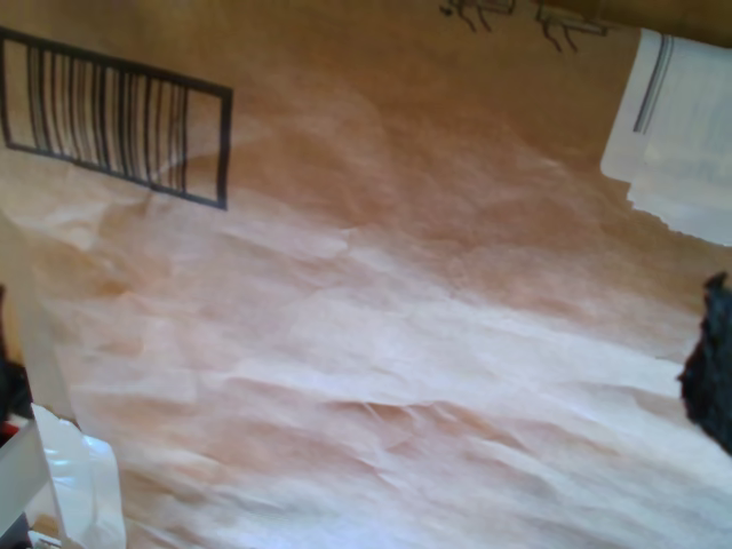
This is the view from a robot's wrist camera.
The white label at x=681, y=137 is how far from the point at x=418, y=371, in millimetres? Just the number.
120

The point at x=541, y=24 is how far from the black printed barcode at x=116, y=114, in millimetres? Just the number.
126

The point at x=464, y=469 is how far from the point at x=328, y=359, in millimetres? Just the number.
73

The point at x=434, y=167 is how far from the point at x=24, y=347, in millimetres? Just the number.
239

